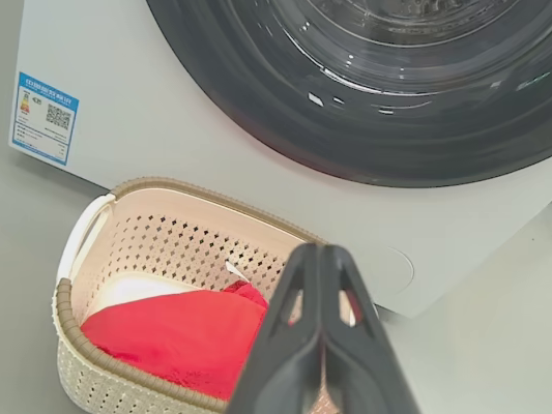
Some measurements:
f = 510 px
What's the minimum gripper opening that fits around the blue sticker located at (x=44, y=106)?
0.067 metres
Compute the norm of the vector from the washing machine located at (x=370, y=5) to the blue sticker located at (x=44, y=106).
0.353 metres
